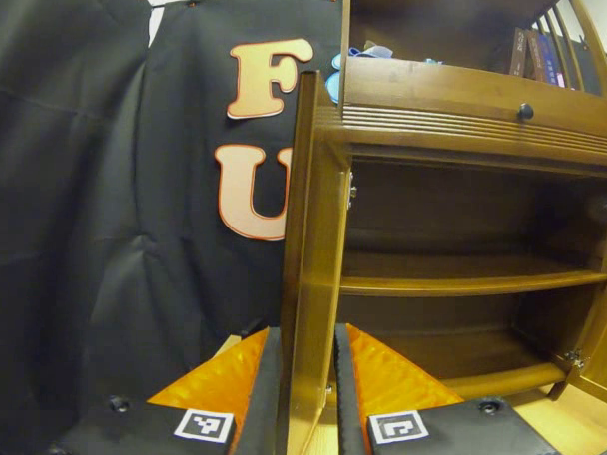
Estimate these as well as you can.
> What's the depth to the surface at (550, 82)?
About 53.8 cm from the camera.
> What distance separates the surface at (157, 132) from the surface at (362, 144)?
Looks like 78.7 cm.
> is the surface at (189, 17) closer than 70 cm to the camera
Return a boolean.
false
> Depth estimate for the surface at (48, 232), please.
It's roughly 59.8 cm from the lens.
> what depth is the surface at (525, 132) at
About 38.8 cm from the camera.
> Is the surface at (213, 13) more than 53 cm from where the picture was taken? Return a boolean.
true
